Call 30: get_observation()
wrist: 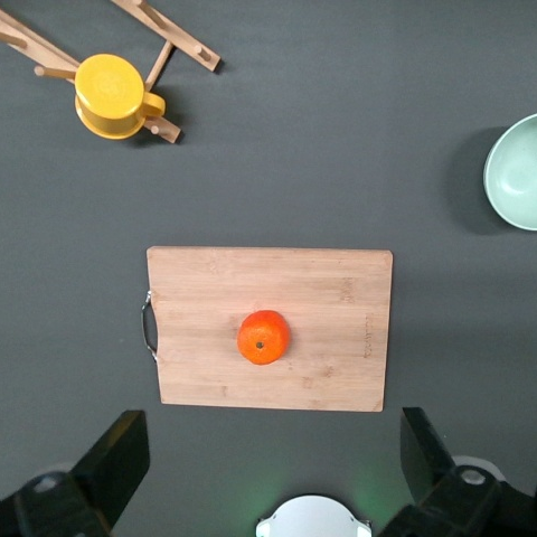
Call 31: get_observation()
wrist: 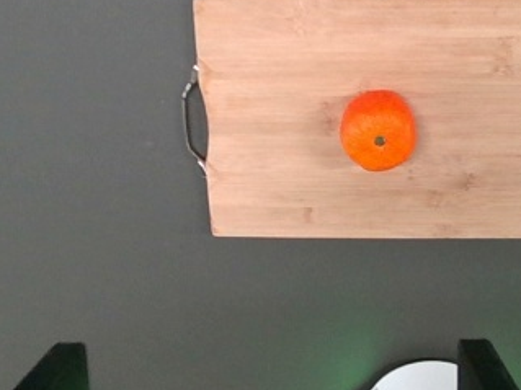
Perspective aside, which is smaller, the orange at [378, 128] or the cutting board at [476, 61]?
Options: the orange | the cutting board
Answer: the orange
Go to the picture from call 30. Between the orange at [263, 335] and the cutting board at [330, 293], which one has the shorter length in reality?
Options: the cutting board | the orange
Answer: the orange
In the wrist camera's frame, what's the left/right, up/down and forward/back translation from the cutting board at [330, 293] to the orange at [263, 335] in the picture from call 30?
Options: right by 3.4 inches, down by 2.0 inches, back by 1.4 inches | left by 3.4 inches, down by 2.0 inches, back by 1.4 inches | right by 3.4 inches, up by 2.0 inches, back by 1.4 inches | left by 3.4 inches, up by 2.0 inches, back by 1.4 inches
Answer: left by 3.4 inches, down by 2.0 inches, back by 1.4 inches
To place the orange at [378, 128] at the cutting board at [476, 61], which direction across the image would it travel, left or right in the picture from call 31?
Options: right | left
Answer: right
